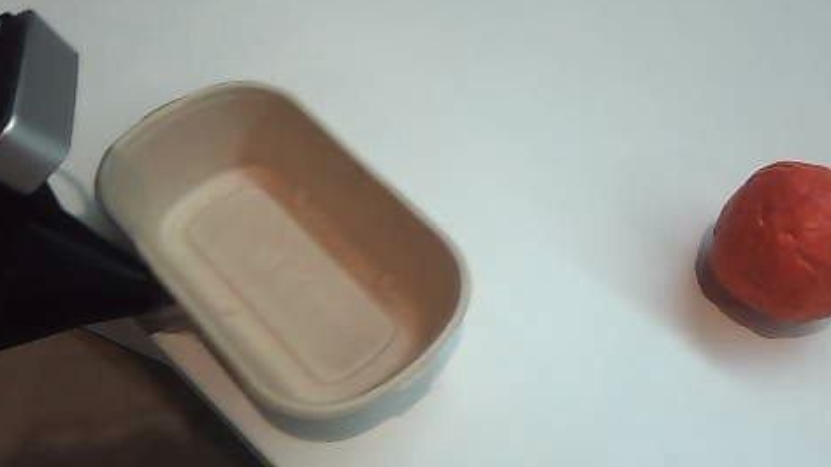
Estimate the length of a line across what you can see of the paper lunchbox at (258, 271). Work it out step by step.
Physical span ≈ 11.4 cm
Endpoints: (195, 323), (377, 177)
Apparent span = sqrt((377 - 195)^2 + (323 - 177)^2) = 233 px
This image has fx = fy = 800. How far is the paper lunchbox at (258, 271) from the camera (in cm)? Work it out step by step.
Distance from the camera = focal length * physical span / apparent span = 800 * 11.4 / 233 = 39.1 cm
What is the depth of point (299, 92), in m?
0.48
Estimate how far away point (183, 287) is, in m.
0.39
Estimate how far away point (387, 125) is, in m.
0.47
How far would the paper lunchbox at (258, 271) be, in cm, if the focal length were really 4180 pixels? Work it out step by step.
Distance from the camera = focal length * physical span / apparent span = 4180 * 11.4 / 233 = 204.5 cm
